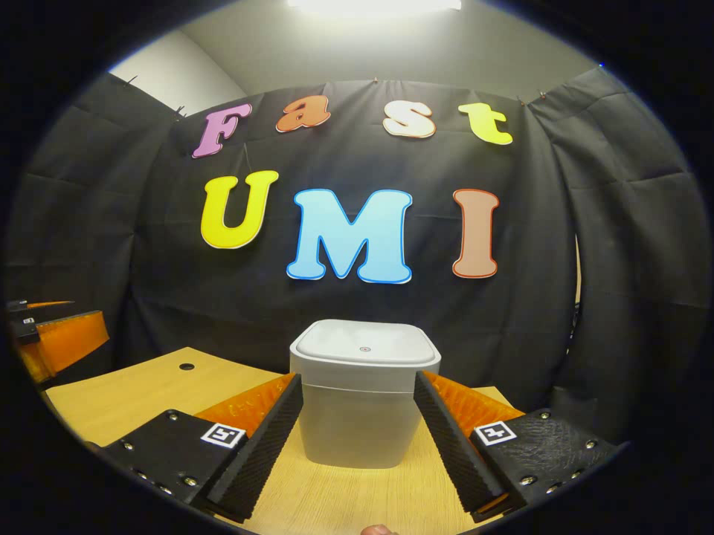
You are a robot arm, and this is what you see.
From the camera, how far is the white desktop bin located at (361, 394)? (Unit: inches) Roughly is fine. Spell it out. Ten inches.
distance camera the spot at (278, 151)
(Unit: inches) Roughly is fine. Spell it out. Twenty-eight inches.
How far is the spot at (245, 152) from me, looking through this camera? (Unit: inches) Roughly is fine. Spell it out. Twenty-eight inches.
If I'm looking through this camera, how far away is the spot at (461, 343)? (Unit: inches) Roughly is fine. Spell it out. Twenty-five inches.
